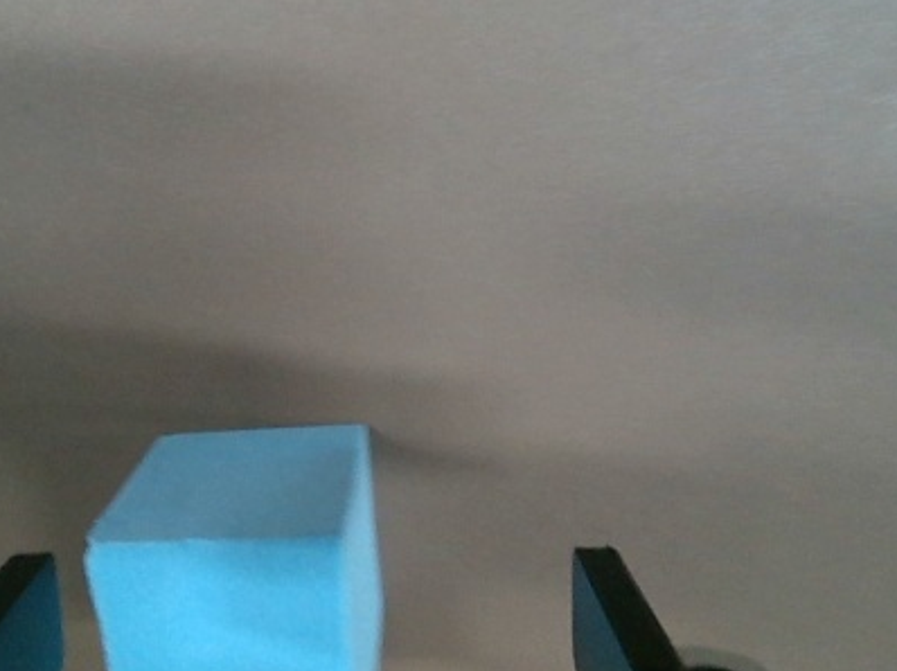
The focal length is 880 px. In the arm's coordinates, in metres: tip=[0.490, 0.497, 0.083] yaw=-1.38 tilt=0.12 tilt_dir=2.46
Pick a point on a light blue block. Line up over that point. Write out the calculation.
Light blue block: at (231, 564)
Where the gripper would land: (362, 403)
Error right in the picture ≈ -0.023 m
Error up in the picture ≈ -0.013 m
Picture right, in the arm's axes = (cos(yaw), sin(yaw)) = (cos(-1.38), sin(-1.38)) = (0.190, -0.982)
Picture up, in the arm's axes = (-sin(yaw), cos(yaw)) = (0.982, 0.190)
Move = error right * picture right + error up * picture up = -0.023 * (0.190, -0.982) + (-0.013) * (0.982, 0.190) = (-0.017, 0.020) m
New position = tip + move = (0.490, 0.497) + (-0.017, 0.020) = (0.473, 0.517) m
Length of the move = sqrt((-0.017)^2 + 0.020^2) = 0.026 m
Already lined up (within 0.02 m)? 0.026 >= 0.02, so no
